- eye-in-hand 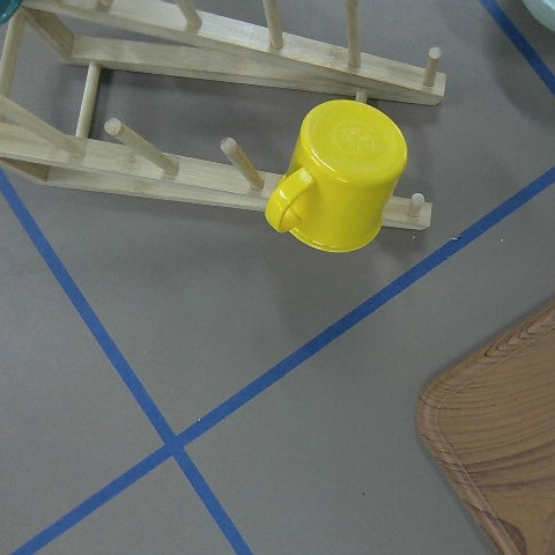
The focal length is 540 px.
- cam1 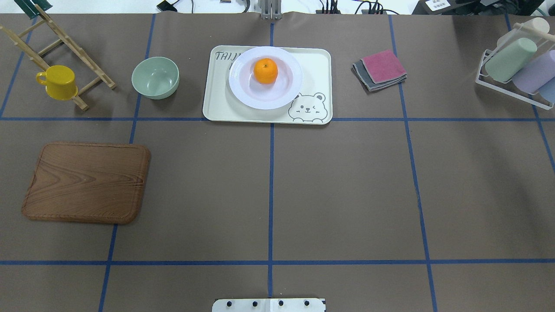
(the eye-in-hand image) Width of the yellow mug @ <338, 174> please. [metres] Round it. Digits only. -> 0.06
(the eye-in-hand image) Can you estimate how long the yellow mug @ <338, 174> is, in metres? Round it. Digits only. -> 0.10
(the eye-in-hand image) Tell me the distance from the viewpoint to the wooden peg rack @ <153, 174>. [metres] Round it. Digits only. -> 0.35
